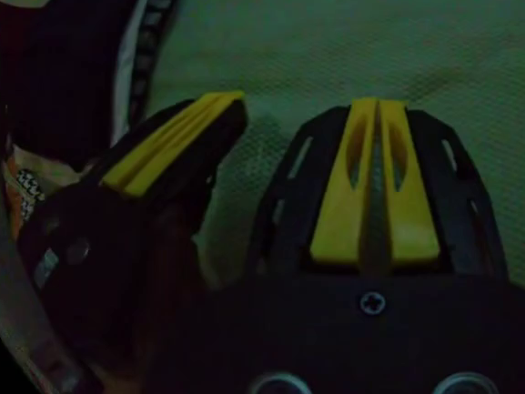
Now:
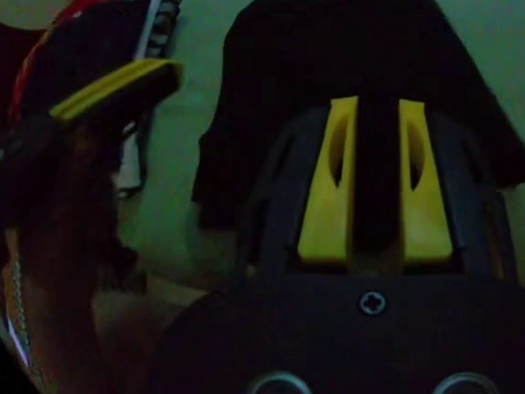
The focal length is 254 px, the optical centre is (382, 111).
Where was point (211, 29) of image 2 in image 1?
out of view
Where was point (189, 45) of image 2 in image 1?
[196, 11]
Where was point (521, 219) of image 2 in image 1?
out of view
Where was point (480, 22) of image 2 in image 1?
out of view
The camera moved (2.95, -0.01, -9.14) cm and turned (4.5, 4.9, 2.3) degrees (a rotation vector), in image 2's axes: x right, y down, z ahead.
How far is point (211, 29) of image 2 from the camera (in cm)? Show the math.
Same point in image 1: out of view, so can't triangulate
Depth by eye ≈ 52.0 cm
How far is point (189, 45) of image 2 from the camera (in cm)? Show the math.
Same point in image 1: (196, 11)
Lens distortion: too large to triangulate
Depth by eye ≈ 49.6 cm
